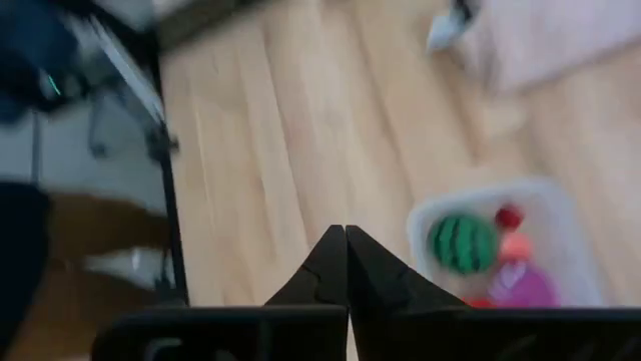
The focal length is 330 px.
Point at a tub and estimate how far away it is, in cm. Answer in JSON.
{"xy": [561, 250], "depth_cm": 30.1}
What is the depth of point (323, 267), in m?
0.074
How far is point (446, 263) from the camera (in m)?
0.302
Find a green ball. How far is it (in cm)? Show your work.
Pixel: (463, 244)
Opposite edges: (428, 243), (497, 243)
Apparent size = 497 - 428 = 69 px
True size ~ 6.0 cm
Distance = focal length * true size / apparent size = 330 * 6.0 / 69 = 28.7 cm
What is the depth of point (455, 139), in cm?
34.7
